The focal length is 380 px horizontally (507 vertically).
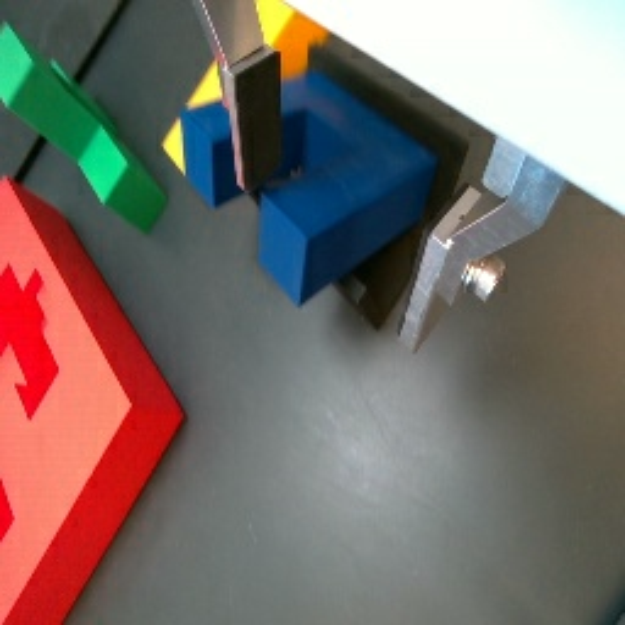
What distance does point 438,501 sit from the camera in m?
0.203

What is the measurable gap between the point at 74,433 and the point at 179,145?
0.535 ft

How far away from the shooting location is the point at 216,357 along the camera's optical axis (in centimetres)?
27.4

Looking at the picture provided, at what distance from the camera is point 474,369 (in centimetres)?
20.9

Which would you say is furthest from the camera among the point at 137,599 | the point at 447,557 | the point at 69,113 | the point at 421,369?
the point at 69,113

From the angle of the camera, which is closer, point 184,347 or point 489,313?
point 489,313

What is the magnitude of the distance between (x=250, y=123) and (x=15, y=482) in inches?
9.37

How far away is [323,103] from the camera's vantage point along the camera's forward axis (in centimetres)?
22.8

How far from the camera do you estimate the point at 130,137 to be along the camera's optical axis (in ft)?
1.185

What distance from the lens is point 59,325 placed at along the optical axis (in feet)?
0.863

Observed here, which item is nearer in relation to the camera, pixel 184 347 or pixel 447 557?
pixel 447 557

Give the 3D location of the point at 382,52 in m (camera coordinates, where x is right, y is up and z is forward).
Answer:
(0.016, 0.042, 0.080)

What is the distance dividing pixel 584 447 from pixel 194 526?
0.228 m

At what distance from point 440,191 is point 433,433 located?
0.102m

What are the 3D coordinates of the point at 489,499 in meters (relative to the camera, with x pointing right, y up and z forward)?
(0.094, -0.071, 0.194)

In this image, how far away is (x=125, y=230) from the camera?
337 mm

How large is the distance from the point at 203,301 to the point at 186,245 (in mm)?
43

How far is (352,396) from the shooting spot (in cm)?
23.2

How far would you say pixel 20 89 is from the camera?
26.2cm

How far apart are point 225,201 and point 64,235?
210 millimetres

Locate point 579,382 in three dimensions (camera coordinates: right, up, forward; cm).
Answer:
(13.8, -2.5, 19.0)

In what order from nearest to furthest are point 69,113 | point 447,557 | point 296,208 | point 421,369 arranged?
point 296,208 → point 447,557 → point 421,369 → point 69,113

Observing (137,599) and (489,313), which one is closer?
(489,313)
